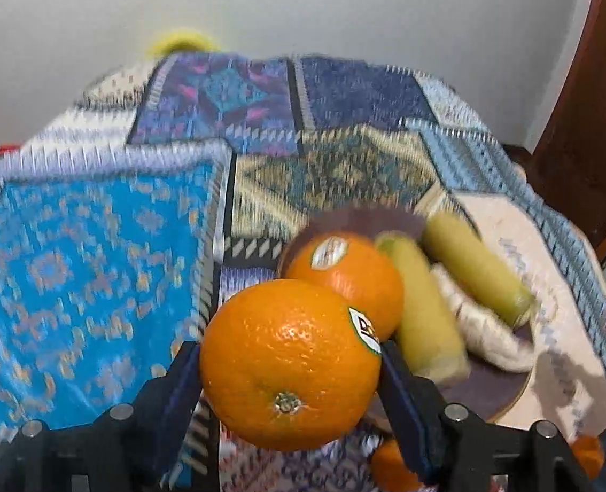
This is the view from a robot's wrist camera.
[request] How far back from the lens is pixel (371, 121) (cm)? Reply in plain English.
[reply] Pixel (371, 121) appears at a camera distance of 39.9 centimetres.
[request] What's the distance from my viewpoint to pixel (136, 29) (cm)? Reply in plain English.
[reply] Pixel (136, 29) sits 85.5 centimetres from the camera.
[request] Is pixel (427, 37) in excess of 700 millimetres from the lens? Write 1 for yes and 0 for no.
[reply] 1
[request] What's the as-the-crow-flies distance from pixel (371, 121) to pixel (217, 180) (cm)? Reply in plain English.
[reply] From pixel (371, 121) to pixel (217, 180) it is 22.9 centimetres.
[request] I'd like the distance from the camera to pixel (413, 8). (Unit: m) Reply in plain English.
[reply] From the lens, pixel (413, 8) is about 1.043 metres away.
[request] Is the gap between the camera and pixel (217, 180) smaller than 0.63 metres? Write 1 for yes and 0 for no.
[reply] 1
